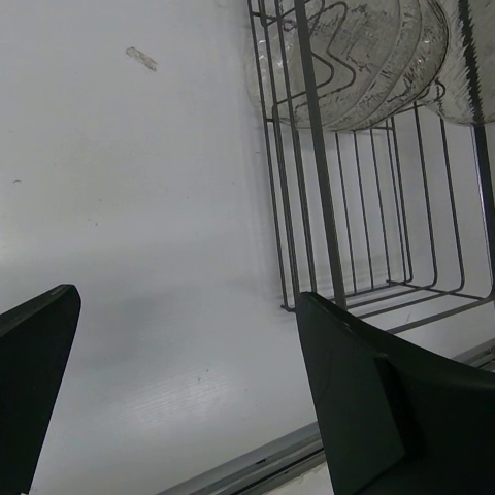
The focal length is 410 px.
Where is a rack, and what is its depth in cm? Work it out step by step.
Location: (380, 234)
Endpoints: (268, 172), (487, 148)
Size in the image = √((487 − 268)² + (172 − 148)²) = 220 px
Physical size ≈ 24.7 cm
Depth = focal length × physical size ÷ size in the image = 410 × 24.7 ÷ 220 = 46.0 cm
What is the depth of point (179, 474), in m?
0.357
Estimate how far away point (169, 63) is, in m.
0.377
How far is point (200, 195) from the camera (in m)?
0.384
